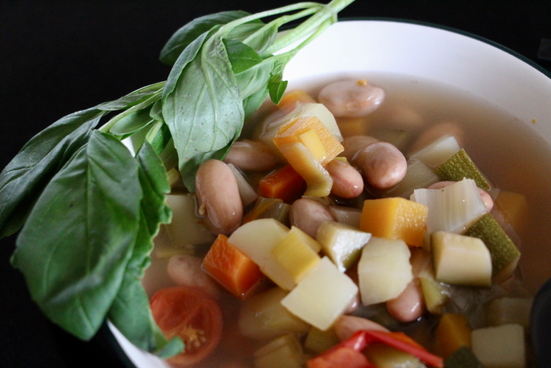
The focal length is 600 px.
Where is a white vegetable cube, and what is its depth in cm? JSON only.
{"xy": [321, 295], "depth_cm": 12.1}
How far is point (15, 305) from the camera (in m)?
0.145
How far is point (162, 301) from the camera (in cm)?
13.5
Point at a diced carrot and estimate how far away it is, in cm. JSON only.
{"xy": [305, 137], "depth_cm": 14.5}
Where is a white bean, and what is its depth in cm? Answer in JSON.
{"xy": [218, 197], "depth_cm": 13.9}
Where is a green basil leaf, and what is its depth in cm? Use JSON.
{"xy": [131, 285], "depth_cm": 11.2}
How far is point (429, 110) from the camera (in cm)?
17.9
